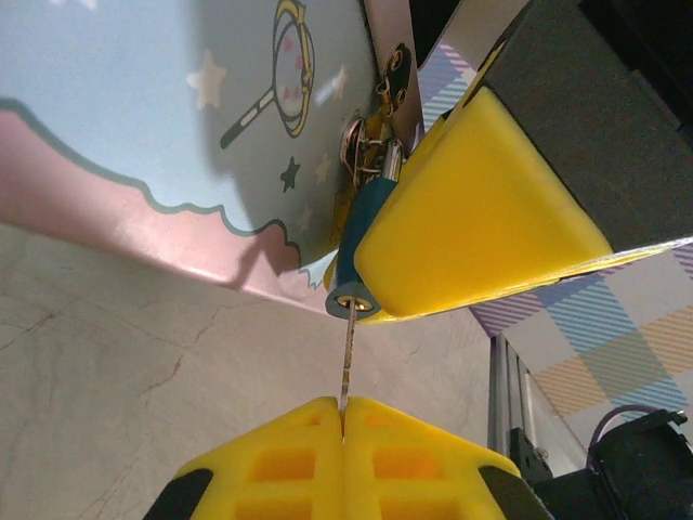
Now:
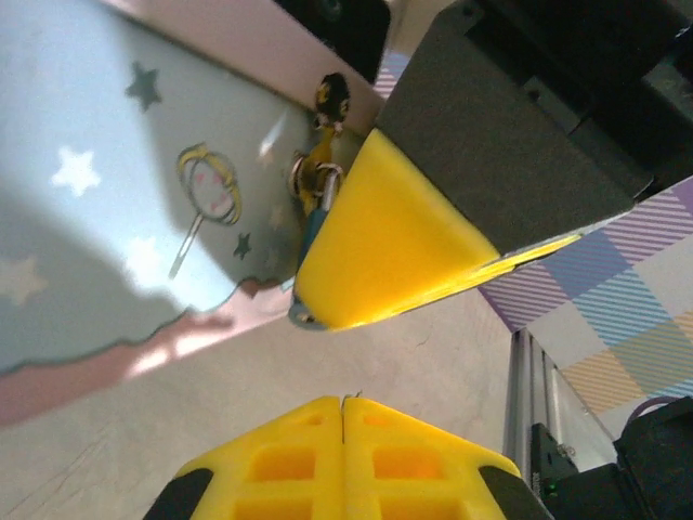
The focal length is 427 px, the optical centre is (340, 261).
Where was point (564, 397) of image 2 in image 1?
[537, 401]
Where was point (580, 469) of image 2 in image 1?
[555, 472]
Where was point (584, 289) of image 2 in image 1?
[558, 299]
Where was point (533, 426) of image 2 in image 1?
[511, 430]
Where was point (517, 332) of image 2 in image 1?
[493, 337]
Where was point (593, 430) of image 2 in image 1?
[562, 433]
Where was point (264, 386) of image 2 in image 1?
[279, 398]
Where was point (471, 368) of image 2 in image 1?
[457, 375]
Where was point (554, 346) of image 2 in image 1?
[528, 351]
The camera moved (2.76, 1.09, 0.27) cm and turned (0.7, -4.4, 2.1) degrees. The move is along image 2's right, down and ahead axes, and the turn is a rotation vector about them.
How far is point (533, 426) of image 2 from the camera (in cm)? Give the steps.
Same point in image 1: (511, 430)
Lens distortion: small
With the camera's turn undone = (511, 430) rotated by (-0.7, 4.4, -2.1) degrees = (558, 435)
Disparity in x = 558 - 533 = 25 px
Pixels from centre = 558 - 340 = 218 px
Depth = (focal length * move right - pixels from centre * move ahead) / disparity = (427 * 2.76 - 218 * 0.27) / 25 = (1178.52 - 58.86) / 25 = 1119.66 / 25 = 44.8 cm
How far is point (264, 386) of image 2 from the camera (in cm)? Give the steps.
Same point in image 1: (279, 398)
Lens distortion: small
With the camera's turn undone = (279, 398) rotated by (-0.7, 4.4, -2.1) degrees = (317, 404)
Disparity in x = 317 - 264 = 53 px
Pixels from centre = 317 - 340 = -23 px
Depth = (focal length * move right - pixels from centre * move ahead) / disparity = (427 * 2.76 - (-23) * 0.27) / 53 = (1178.52 - (-6.21)) / 53 = 1184.73 / 53 = 22.4 cm
